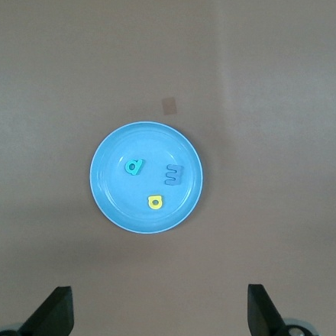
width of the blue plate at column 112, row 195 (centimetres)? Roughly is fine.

I'd put it at 20 centimetres.

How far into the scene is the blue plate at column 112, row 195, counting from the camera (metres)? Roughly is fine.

About 0.54 metres.

